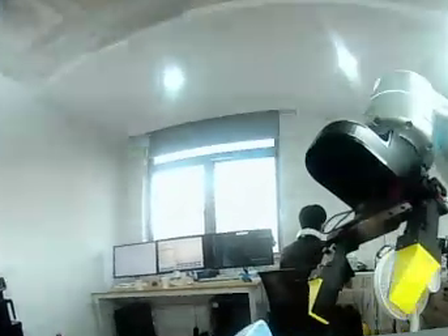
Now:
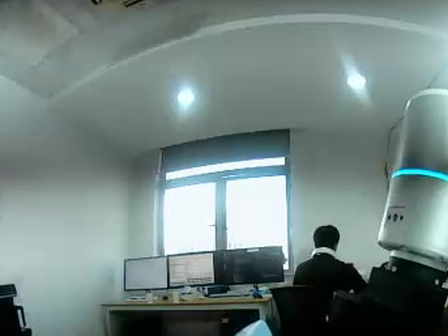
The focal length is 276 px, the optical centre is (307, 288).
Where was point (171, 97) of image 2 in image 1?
[159, 81]
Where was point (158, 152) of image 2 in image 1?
[146, 136]
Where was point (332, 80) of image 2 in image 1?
[321, 61]
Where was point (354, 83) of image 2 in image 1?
[344, 63]
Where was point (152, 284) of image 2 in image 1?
[141, 270]
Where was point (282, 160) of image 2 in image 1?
[272, 141]
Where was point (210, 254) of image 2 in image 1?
[199, 238]
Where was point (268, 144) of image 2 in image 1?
[257, 126]
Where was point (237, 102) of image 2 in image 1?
[225, 84]
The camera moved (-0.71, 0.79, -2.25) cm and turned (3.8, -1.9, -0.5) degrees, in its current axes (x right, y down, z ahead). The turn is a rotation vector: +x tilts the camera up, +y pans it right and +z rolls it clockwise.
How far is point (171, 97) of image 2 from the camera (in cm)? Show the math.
In image 1: (159, 81)
Lens distortion: too large to triangulate
Estimated depth ≈ 192.7 cm
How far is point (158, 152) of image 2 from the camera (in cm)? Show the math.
In image 1: (146, 136)
Lens distortion: too large to triangulate
Estimated depth ≈ 279.5 cm
